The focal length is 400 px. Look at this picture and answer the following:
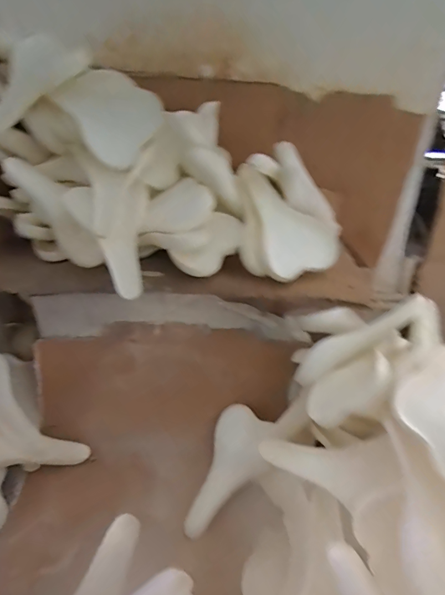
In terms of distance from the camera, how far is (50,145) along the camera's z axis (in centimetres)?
89.9

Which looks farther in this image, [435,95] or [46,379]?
[435,95]

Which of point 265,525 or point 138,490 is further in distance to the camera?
point 138,490

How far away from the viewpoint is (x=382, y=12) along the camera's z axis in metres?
0.891

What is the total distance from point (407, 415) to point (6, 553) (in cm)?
74.0

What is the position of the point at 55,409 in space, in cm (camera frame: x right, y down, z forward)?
(-38.1, 25.5, 92.0)

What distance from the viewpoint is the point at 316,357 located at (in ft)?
2.355

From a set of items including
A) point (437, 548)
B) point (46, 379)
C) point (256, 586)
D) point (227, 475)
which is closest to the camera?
point (437, 548)

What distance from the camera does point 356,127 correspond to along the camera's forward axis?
1.036 metres

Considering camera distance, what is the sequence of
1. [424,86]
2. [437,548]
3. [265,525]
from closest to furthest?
[437,548], [265,525], [424,86]

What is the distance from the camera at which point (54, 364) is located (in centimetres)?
89.2

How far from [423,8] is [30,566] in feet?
4.558

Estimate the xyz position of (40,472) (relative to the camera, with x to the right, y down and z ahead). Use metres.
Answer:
(-0.377, 0.363, 0.841)

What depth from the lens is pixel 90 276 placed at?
31.56 inches

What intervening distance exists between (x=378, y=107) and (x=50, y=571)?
1.226m

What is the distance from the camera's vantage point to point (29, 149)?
0.890 m

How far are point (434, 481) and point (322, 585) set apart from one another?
21.5 centimetres

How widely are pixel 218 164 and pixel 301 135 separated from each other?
33.4 cm

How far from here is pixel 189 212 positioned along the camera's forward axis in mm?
798

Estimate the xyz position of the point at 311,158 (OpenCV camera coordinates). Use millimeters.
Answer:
(240, -373, 1074)

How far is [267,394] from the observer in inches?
35.21

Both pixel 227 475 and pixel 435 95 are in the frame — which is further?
pixel 435 95

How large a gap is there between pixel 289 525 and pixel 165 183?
0.686 metres
